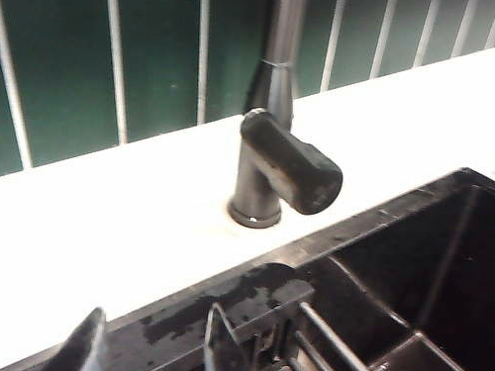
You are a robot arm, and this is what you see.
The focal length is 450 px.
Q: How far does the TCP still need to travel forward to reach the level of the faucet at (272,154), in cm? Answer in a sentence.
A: Measured along the approach axis, the fingertips are short of the faucet at (272,154) by 17.0 cm.
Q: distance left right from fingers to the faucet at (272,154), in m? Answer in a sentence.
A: To line the gripper up with the faucet at (272,154), it needs to move 0.051 m to the right.
